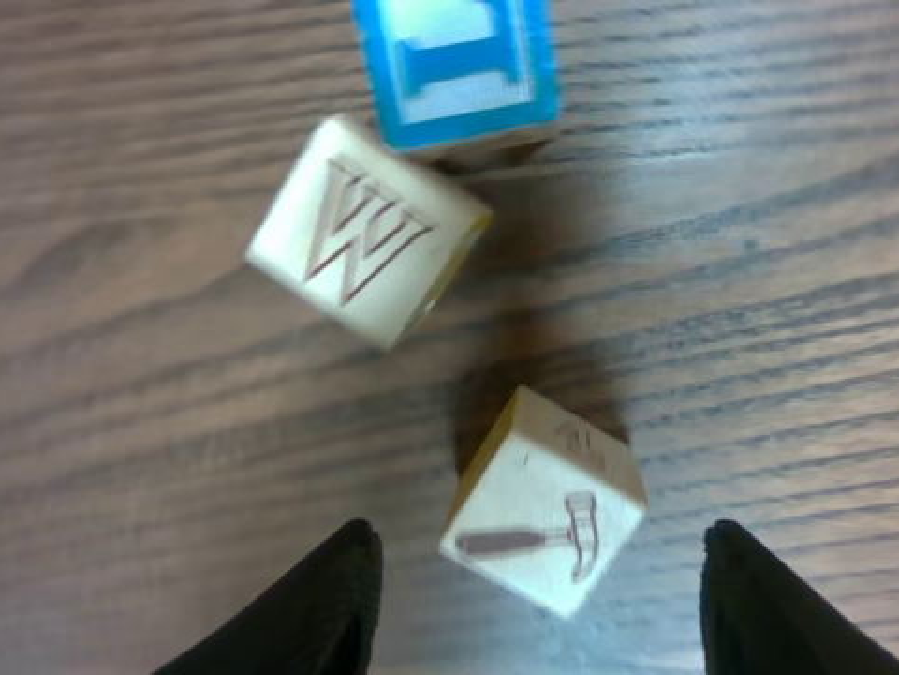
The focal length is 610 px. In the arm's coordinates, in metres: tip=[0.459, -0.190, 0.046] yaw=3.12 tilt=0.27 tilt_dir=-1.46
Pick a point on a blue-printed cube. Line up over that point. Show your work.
Blue-printed cube: at (457, 53)
Spot straight below the gripper: (530, 504)
Error right in the image ≈ -0.013 m
Error up in the image ≈ 0.078 m
Image right, in the arm's axes = (cos(yaw), sin(yaw)) = (cos(3.12), sin(3.12)) = (-1.000, 0.022)
Image up, in the arm's axes = (-sin(yaw), cos(yaw)) = (-0.022, -1.000)
Move = error right * image right + error up * image up = -0.013 * (-1.000, 0.022) + 0.078 * (-0.022, -1.000) = (0.011, -0.078) m
New position = tip + move = (0.459, -0.190) + (0.011, -0.078) = (0.470, -0.268) m
Distance to move = sqrt(0.011^2 + (-0.078)^2) = 0.079 m
Lined up before moving (within 0.02 m)? 0.079 >= 0.02, so no
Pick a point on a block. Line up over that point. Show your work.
Block: at (373, 225)
Spot straight below the gripper: (530, 504)
Error right in the image ≈ -0.027 m
Error up in the image ≈ 0.050 m
Image right, in the arm's axes = (cos(yaw), sin(yaw)) = (cos(3.12), sin(3.12)) = (-1.000, 0.022)
Image up, in the arm's axes = (-sin(yaw), cos(yaw)) = (-0.022, -1.000)
Move = error right * image right + error up * image up = -0.027 * (-1.000, 0.022) + 0.050 * (-0.022, -1.000) = (0.026, -0.051) m
New position = tip + move = (0.459, -0.190) + (0.026, -0.051) = (0.485, -0.241) m
Distance to move = sqrt(0.026^2 + (-0.051)^2) = 0.057 m
Lined up before moving (within 0.02 m)? 0.057 >= 0.02, so no
